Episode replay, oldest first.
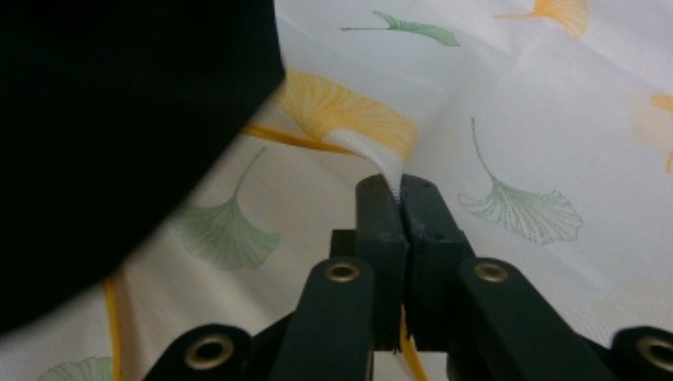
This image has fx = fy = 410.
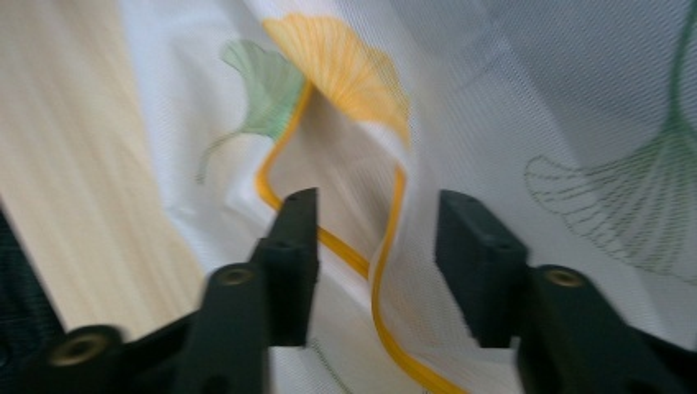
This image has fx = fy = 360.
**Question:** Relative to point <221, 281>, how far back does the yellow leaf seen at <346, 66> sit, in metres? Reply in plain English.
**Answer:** 0.043 metres.

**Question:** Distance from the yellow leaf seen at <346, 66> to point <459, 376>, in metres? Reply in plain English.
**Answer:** I get 0.111 metres.

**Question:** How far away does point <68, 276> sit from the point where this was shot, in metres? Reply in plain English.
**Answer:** I'd estimate 0.154 metres.

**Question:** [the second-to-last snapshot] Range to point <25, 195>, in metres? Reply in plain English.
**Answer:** Point <25, 195> sits about 0.168 metres away.

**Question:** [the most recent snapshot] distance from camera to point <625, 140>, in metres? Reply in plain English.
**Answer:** Depth: 0.116 metres.

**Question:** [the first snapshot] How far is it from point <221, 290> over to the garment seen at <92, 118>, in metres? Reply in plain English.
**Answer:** About 0.093 metres, straight-line.

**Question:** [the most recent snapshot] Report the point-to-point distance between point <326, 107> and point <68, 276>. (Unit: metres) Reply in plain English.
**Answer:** Around 0.135 metres, point to point.

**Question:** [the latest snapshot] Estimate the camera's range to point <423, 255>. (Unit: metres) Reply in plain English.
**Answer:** About 0.109 metres.

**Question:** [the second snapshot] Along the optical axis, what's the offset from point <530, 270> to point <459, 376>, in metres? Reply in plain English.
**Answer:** Roughly 0.052 metres farther from the camera.

